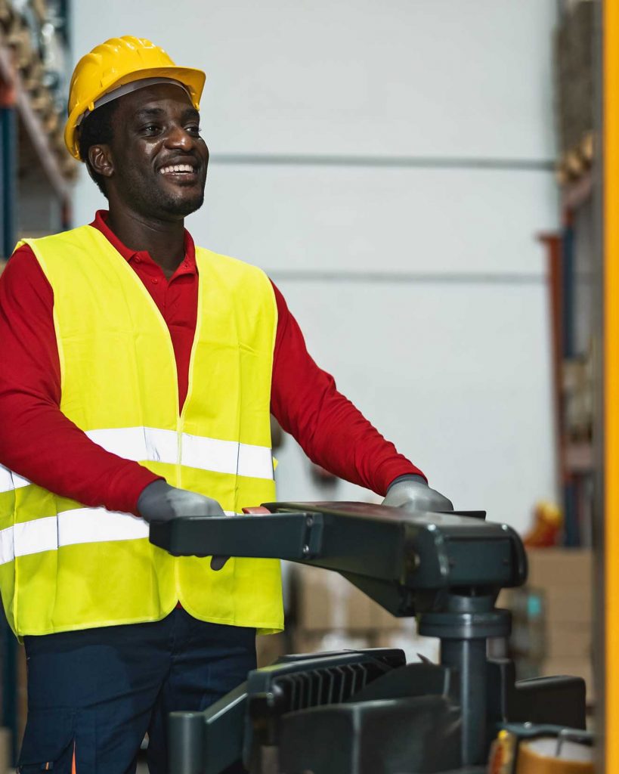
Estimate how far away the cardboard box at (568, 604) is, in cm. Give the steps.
Edges: (546, 606), (592, 606)
Actual size ~ 29.0 cm
Size in pixels = 592 - 546 = 46 px
Focal length ~ 1160 px
Depth = focal length * actual size / size in pixels = 1160 * 29.0 / 46 = 731.3 cm
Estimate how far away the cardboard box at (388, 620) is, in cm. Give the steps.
Edges: (369, 607), (410, 630)
Actual size ~ 30.3 cm
Size in pixels = sqrt((410 - 369)**2 + (630 - 607)**2) = 47 px
Depth = focal length * actual size / size in pixels = 1160 * 30.3 / 47 = 747.8 cm
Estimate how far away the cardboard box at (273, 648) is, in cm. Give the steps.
Edges: (270, 634), (270, 665)
Actual size ~ 20.0 cm
Size in pixels = 665 - 634 = 31 px
Depth = focal length * actual size / size in pixels = 1160 * 20.0 / 31 = 748.4 cm
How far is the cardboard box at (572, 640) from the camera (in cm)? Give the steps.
Edges: (548, 640), (591, 640)
Actual size ~ 27.0 cm
Size in pixels = 591 - 548 = 43 px
Depth = focal length * actual size / size in pixels = 1160 * 27.0 / 43 = 728.4 cm
